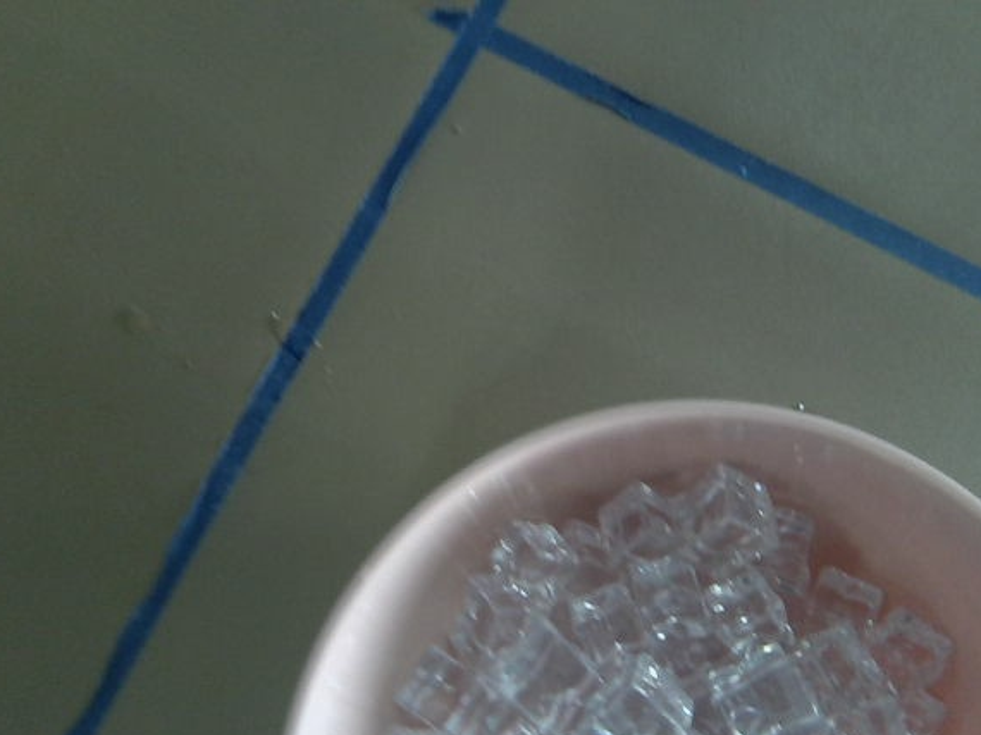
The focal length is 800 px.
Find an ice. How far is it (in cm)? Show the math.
Position in the image: (911, 649)
Edge pixels: (887, 672), (932, 627)
Span in pixels = √((932 − 887)² + (672 − 627)²) = 64 px
True span ≈ 1.8 cm
Depth = focal length × true span ÷ span in pixels = 800 × 1.8 ÷ 64 = 22.5 cm
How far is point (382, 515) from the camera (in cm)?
29.3
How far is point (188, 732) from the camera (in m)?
0.290
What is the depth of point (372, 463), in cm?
29.5
